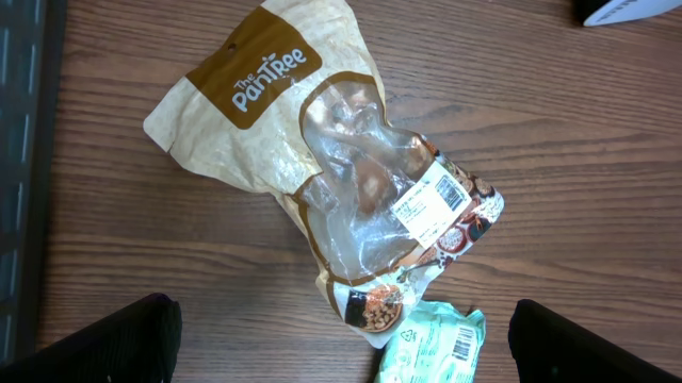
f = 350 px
Prompt: Give the depth of the barcode seen at (464, 343) relative to the camera. In mm, please.
Response: 262 mm

Prompt: What is the direct line distance between the barcode seen at (464, 343) and the spot at pixel (520, 313)? In mm, please.
Response: 195 mm

Prompt: The spot at pixel (520, 313) and the spot at pixel (584, 318): which of them is farther from the lens?
Response: the spot at pixel (584, 318)

Prompt: Camera-to-spot at pixel (302, 300) range? In mm, please.
Response: 260 mm

Prompt: I want to know how far the spot at pixel (375, 67) is from the camera. In mm, please.
Response: 240 mm

Prompt: What's the depth to the spot at pixel (148, 229)? In mm, please.
Response: 237 mm

Prompt: Give me the depth of the spot at pixel (441, 266). In mm, please.
Response: 237 mm

Prompt: In this picture, how far from the camera is the spot at pixel (562, 200)? In mm, please.
Response: 292 mm

